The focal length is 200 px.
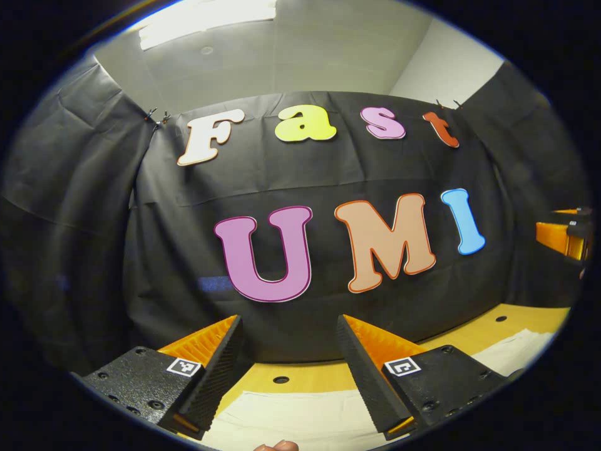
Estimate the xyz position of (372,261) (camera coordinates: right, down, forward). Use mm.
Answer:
(207, 115, 537)

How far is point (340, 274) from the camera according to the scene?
53.3 centimetres

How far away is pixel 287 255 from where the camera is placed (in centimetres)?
54.2

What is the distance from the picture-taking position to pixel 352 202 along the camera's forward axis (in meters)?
0.584

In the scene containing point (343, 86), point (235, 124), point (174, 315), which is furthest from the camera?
point (343, 86)

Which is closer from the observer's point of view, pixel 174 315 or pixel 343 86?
pixel 174 315

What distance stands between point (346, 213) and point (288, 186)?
0.197m

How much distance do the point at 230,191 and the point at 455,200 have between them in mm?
778

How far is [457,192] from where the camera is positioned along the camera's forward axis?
566 millimetres

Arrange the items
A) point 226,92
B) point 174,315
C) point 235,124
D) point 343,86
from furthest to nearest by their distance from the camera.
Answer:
1. point 343,86
2. point 226,92
3. point 235,124
4. point 174,315

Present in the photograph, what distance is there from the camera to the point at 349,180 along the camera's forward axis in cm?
61.1

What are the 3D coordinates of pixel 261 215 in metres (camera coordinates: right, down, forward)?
(-0.114, -0.035, 0.577)

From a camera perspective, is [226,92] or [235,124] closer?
[235,124]

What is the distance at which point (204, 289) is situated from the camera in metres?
0.545

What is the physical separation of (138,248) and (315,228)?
2.045ft

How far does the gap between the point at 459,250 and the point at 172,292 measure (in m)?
0.981

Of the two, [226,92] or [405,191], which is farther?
[226,92]

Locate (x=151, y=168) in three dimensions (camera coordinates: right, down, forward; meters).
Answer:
(-0.586, -0.260, 0.601)

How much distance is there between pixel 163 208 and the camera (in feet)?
1.878

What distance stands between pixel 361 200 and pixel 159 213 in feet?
2.206

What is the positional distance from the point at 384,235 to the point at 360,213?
10.2 centimetres

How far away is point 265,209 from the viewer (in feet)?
1.904

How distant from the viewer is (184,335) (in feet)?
1.664
